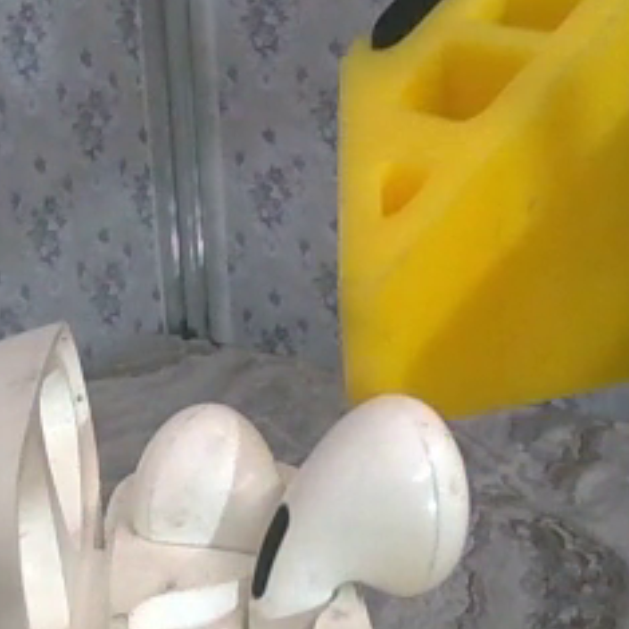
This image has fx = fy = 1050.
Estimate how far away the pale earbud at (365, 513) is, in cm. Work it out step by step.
Actual span ≈ 1.6 cm
Endpoints: (255, 571), (461, 463)
Span in pixels = sqrt((461 - 255)^2 + (571 - 463)^2) = 233 px
Depth = focal length * actual span / span in pixels = 1050 * 1.6 / 233 = 7.2 cm
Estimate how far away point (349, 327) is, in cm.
8.9
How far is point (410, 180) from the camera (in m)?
0.093
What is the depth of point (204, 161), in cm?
83.4
